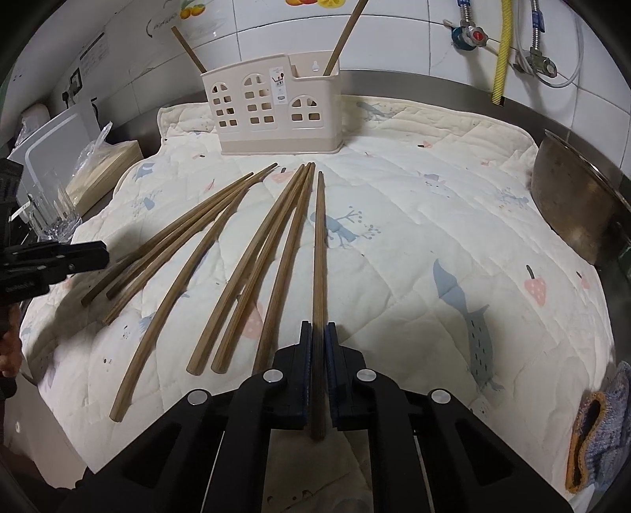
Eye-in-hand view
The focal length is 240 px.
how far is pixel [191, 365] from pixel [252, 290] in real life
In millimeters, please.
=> About 62 millimeters.
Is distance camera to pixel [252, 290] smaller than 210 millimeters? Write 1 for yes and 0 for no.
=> 1
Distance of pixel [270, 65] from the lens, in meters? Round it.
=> About 0.21 meters.
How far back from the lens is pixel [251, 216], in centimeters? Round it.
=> About 21 centimeters.
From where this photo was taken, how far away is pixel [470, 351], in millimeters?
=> About 111 millimeters.
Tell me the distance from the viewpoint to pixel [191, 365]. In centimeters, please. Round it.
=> About 12 centimeters.
